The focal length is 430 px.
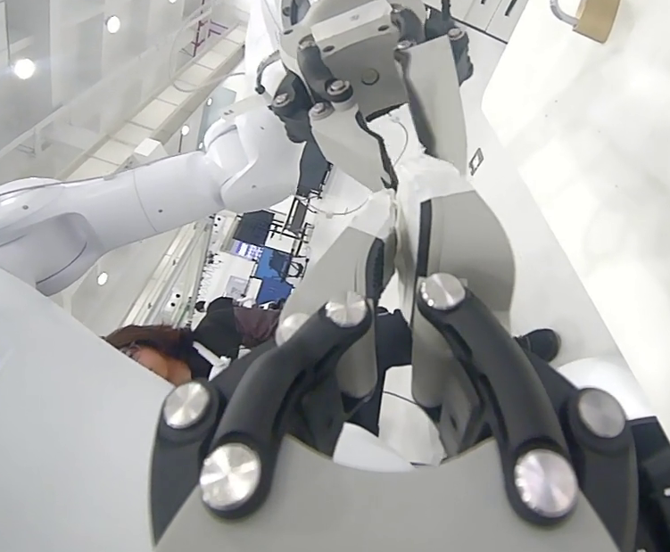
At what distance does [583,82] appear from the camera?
0.354m

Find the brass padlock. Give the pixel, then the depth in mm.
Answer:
(593, 12), 325 mm

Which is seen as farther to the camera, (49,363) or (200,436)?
(49,363)

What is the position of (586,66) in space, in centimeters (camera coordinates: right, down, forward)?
(23.3, -19.2, 35.5)

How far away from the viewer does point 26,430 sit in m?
0.349

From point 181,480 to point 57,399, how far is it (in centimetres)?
36.9

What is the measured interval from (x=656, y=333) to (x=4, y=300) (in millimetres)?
477

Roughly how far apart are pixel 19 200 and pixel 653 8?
60.4 centimetres

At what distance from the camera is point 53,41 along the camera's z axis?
376.4cm

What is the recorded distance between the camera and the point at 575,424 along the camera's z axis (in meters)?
0.070

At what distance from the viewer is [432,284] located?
0.293 feet

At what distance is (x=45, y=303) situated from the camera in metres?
0.411

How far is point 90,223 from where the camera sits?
473mm

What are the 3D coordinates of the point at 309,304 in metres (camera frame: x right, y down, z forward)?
(-0.006, 0.005, 0.094)

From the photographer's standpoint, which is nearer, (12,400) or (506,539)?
(506,539)

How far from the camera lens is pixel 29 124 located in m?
4.063
